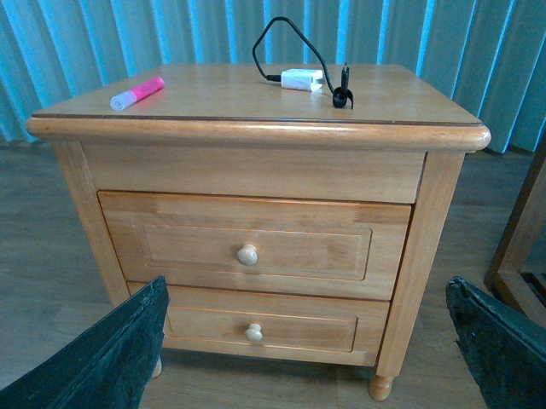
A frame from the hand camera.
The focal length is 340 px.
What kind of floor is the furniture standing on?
It is standing on a greyish wood-look floor.
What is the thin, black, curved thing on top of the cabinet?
It looks like a black cable that arches up above the cabinet top.
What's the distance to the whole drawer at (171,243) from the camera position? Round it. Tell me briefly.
The distance between the lens and the whole drawer at (171,243) is 46 centimeters.
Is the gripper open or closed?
The gripper is open, with its two fingers wide apart.
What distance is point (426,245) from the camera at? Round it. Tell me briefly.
From the lens, point (426,245) is about 42 centimeters away.
